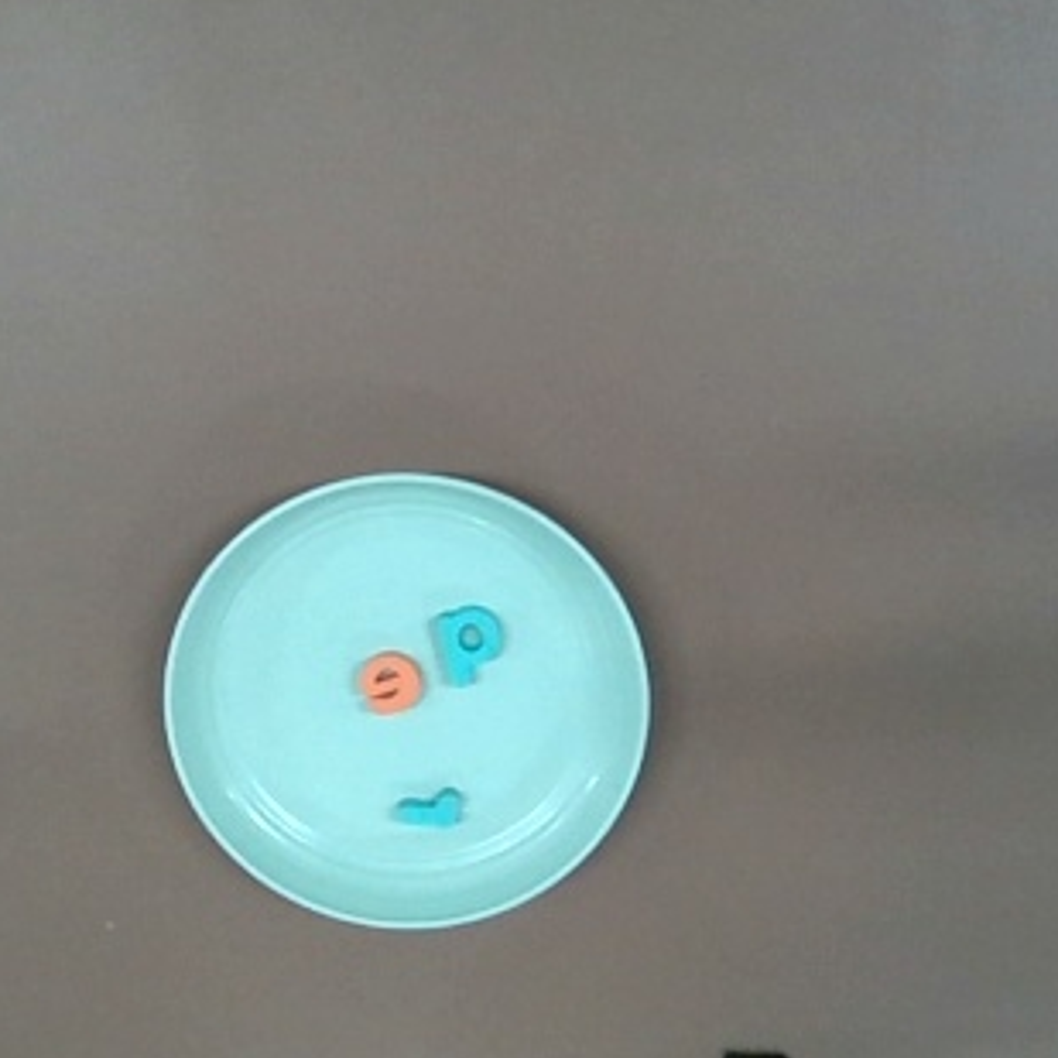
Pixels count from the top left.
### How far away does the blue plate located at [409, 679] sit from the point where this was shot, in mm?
About 558 millimetres

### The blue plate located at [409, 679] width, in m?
About 0.199 metres

